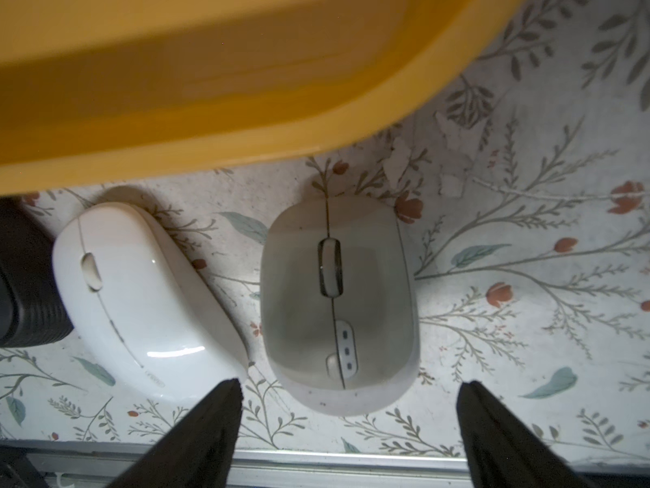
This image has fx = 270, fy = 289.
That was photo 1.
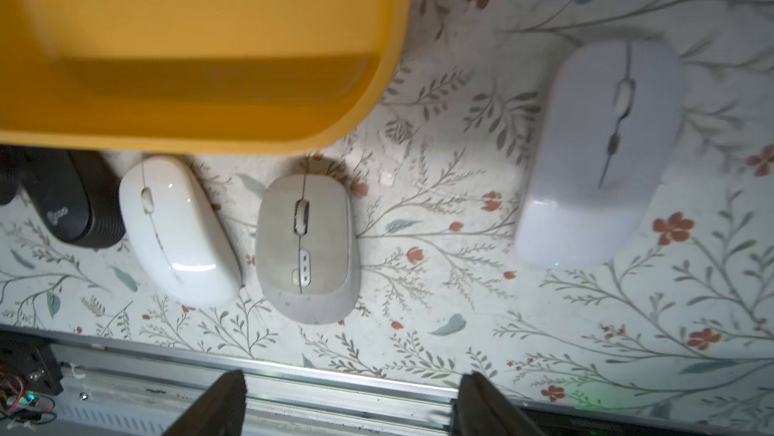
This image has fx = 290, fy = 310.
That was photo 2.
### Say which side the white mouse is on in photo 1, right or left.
left

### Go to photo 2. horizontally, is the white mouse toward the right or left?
right

